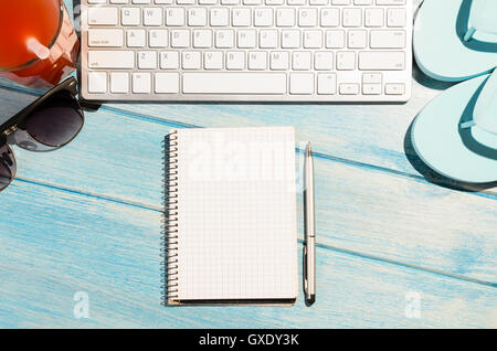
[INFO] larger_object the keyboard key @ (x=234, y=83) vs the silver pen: The silver pen
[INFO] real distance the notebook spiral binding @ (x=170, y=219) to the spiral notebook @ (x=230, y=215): 5.2 cm
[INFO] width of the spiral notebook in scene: 11.1 cm
